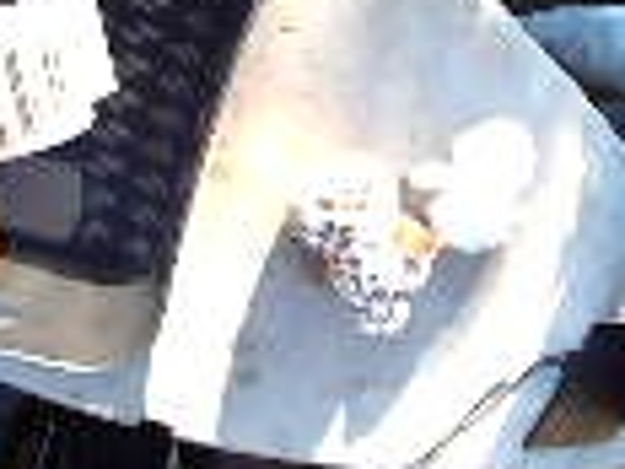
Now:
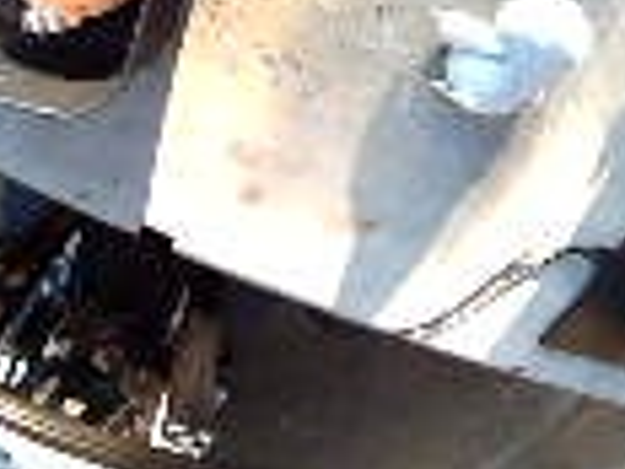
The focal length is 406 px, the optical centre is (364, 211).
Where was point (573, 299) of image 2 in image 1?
[549, 401]
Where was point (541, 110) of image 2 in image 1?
[498, 249]
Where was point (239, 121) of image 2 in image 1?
[235, 317]
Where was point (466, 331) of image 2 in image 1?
[459, 453]
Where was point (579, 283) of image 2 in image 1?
[551, 386]
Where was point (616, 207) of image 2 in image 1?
[575, 313]
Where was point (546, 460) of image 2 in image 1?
out of view
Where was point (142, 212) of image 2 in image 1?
[144, 409]
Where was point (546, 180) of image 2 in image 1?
[512, 309]
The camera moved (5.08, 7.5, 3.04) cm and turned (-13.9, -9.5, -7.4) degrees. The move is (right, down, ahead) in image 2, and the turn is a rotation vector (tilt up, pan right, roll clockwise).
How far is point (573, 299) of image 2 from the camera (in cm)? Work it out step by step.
Same point in image 1: (549, 401)
Lens distortion: too large to triangulate
Depth by eye ≈ 59.3 cm
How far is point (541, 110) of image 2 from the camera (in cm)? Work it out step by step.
Same point in image 1: (498, 249)
Lens distortion: too large to triangulate
Depth by eye ≈ 43.0 cm
